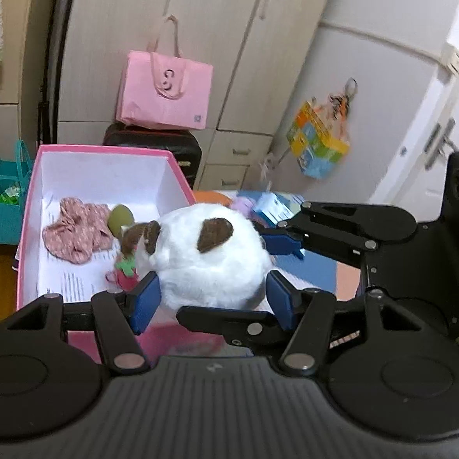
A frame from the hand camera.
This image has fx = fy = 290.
In camera-relative terms, what left/right, up/down and forward/back movement carries the white plush toy at (207, 254) to the position of the black suitcase at (181, 144)? I need it in cm. Roughly is fine. Positive means right and down and forward. Format: JSON
Answer: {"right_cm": -11, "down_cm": -26, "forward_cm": 89}
is a 6 centimetres opening between the fingers wide enough for the white plush toy? Format: JSON
Answer: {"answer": false}
